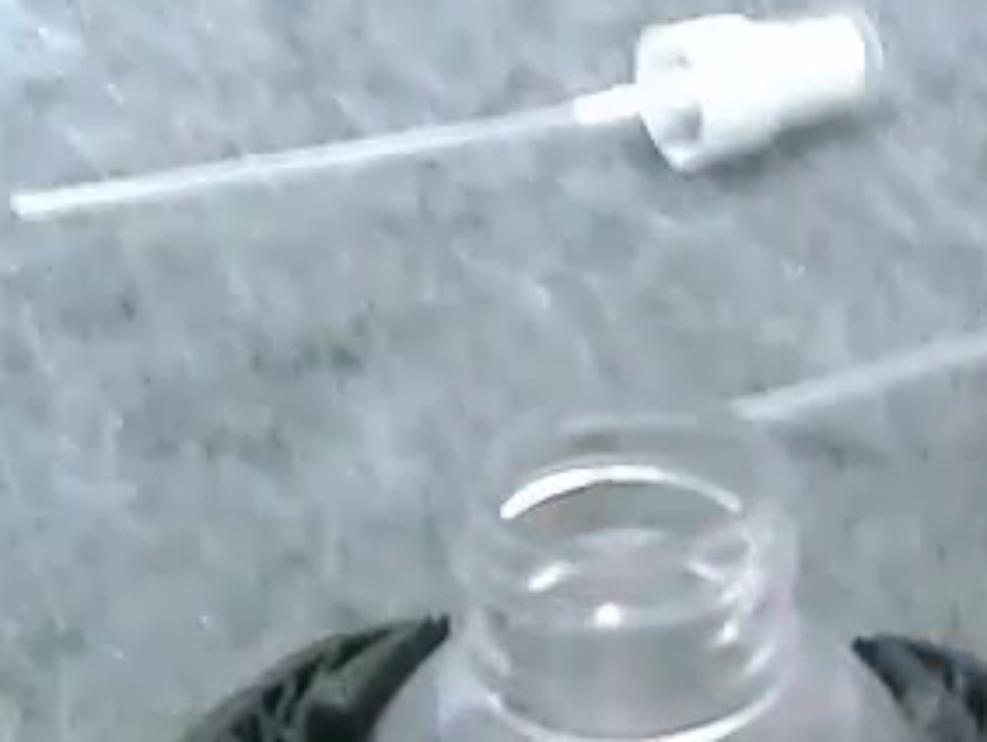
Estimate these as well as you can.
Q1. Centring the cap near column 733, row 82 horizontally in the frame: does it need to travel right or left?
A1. Left.

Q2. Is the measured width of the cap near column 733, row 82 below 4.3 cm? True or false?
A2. True.

